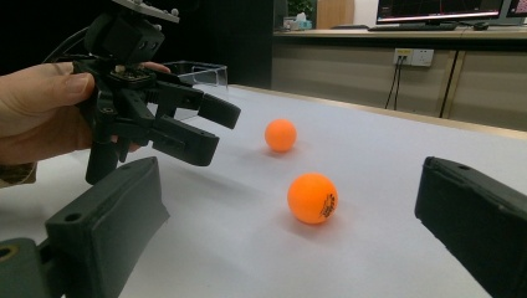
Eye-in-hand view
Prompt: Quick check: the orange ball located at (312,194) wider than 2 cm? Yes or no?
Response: yes

